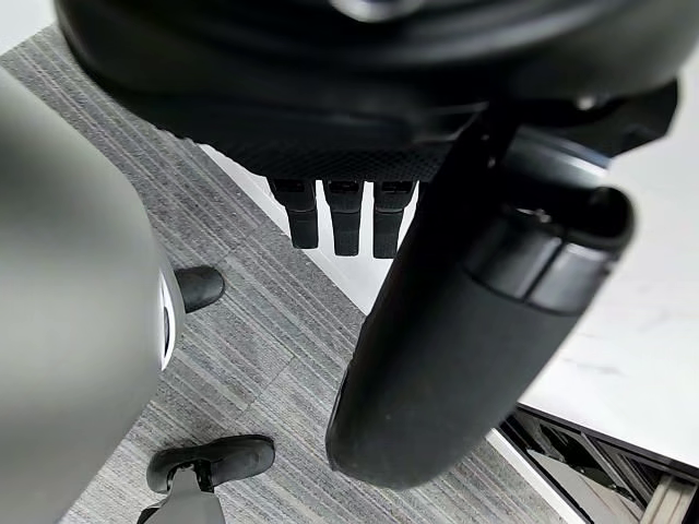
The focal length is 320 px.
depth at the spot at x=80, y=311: 114 millimetres
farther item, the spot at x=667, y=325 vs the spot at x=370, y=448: the spot at x=667, y=325
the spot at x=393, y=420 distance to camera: 62 millimetres
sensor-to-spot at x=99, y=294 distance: 123 millimetres
